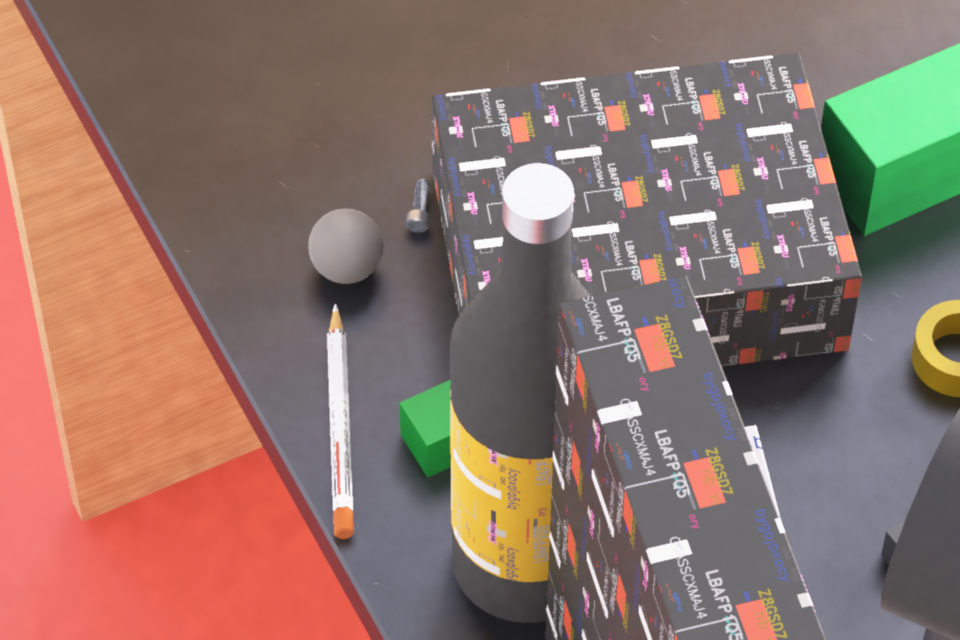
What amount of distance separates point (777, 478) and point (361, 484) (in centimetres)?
21.3

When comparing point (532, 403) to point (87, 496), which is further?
point (87, 496)

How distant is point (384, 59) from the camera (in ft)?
5.701

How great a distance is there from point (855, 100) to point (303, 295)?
0.312 m

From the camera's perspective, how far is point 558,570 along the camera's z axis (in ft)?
4.723

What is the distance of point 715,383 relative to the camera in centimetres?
126.6

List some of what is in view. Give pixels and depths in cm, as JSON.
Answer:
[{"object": "bolt", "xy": [419, 209], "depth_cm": 166.4}, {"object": "pencil", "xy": [340, 429], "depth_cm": 158.3}]

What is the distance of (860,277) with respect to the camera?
1.569m

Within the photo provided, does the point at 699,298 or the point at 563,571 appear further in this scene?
the point at 699,298

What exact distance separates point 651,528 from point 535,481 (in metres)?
0.200

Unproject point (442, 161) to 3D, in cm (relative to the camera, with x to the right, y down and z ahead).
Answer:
(-2.0, -8.3, 161.8)

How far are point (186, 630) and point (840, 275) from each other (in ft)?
2.790

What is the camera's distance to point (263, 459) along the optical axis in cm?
236.2

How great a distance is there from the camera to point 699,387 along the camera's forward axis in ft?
4.149

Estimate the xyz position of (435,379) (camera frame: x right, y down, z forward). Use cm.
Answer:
(-2.3, 3.1, 161.2)

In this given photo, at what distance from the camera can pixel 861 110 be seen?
5.378 ft

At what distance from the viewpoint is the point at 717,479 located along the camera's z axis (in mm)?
1239

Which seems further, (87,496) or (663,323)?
(87,496)
